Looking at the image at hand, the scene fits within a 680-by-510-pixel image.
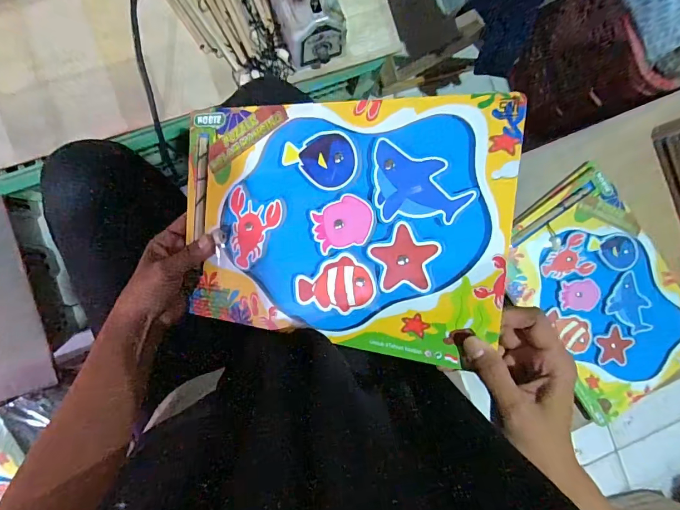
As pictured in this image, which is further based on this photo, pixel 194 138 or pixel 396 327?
pixel 194 138

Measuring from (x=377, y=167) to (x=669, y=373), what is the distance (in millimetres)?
547

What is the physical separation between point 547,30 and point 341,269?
0.741m

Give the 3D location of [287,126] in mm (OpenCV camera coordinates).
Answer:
(-47, -115, 347)

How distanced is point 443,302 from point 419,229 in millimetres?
60

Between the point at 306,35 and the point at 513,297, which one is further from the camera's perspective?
the point at 513,297

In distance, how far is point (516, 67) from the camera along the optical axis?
85.1 centimetres

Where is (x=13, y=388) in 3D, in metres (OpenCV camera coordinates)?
(-0.502, 0.204, 0.592)

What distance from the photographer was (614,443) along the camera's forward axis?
96.2cm

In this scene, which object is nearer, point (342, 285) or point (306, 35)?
point (342, 285)

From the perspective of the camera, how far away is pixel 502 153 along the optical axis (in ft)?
0.899

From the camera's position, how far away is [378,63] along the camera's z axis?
56.0cm

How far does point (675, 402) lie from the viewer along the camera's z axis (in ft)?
3.239

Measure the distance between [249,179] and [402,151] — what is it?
5.81 inches

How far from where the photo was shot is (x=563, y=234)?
0.529 metres

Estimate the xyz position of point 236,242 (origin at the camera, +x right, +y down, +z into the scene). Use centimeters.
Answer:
(-10.1, -1.2, 37.6)

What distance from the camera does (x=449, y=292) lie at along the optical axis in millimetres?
298

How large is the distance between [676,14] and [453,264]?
58.0cm

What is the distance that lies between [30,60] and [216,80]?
0.229 metres

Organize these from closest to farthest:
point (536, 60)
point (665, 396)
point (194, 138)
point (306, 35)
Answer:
point (194, 138) → point (306, 35) → point (536, 60) → point (665, 396)

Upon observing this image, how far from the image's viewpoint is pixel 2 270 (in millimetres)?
584

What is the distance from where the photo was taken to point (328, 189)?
0.336 m

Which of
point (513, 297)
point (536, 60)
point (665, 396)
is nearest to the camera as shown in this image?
point (513, 297)
